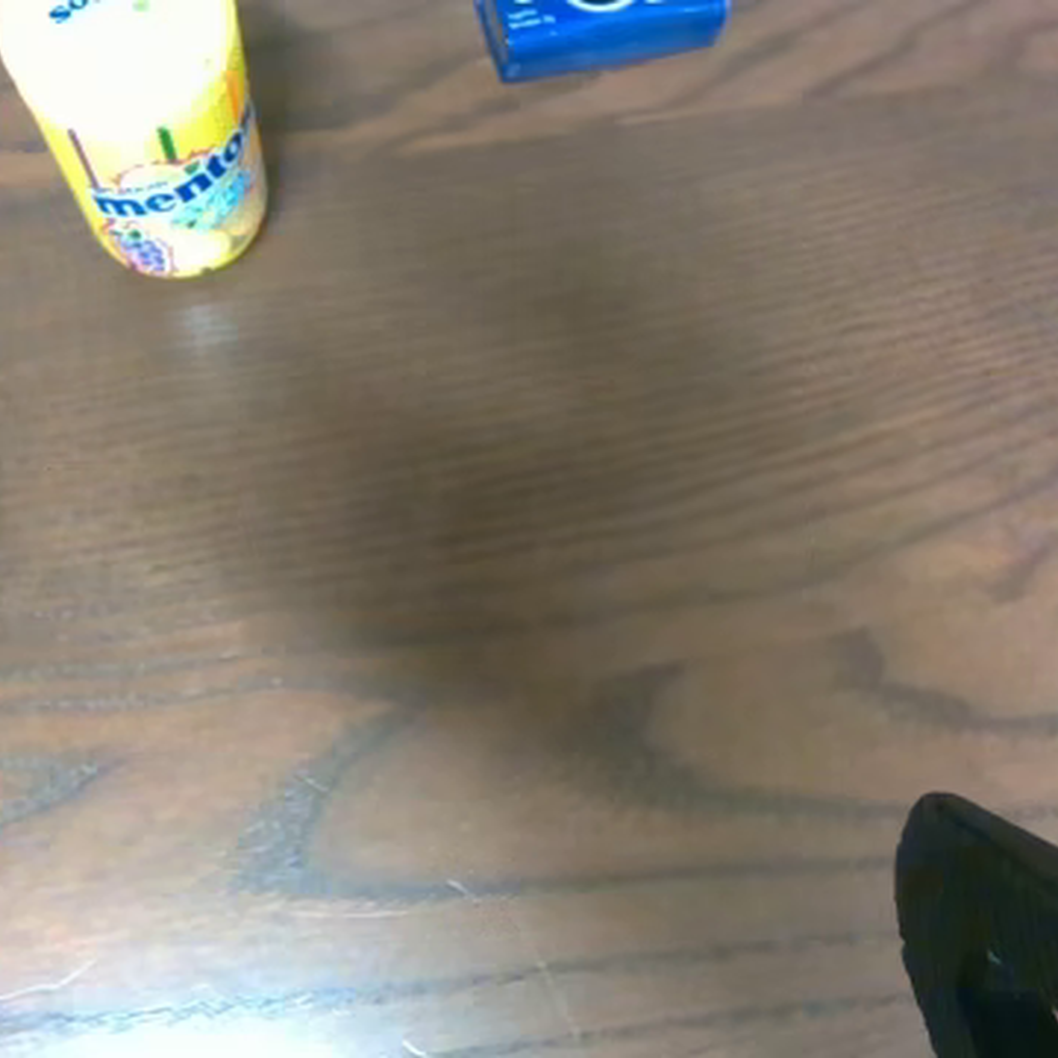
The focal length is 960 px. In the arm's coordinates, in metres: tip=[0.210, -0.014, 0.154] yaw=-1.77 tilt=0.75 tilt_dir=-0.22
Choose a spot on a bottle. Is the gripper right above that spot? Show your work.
Bottle: pixel (121, 63)
Going straight down, the gripper lands at: (404, 854)
Error right in the picture ≈ -0.067 m
Error up in the picture ≈ 0.170 m
Picture right, in the arm's axes = (cos(yaw), sin(yaw)) = (cos(-1.77), sin(-1.77)) = (-0.198, -0.980)
Picture up, in the arm's axes = (-sin(yaw), cos(yaw)) = (0.980, -0.198)
Move = error right * picture right + error up * picture up = -0.067 * (-0.198, -0.980) + 0.170 * (0.980, -0.198) = (0.180, 0.032) m
New position = tip + move = (0.210, -0.014) + (0.180, 0.032) = (0.390, 0.018) m
Length of the move = sqrt(0.180^2 + 0.032^2) = 0.183 m
Lined up (within 0.02 m)? 0.183 >= 0.02, so no
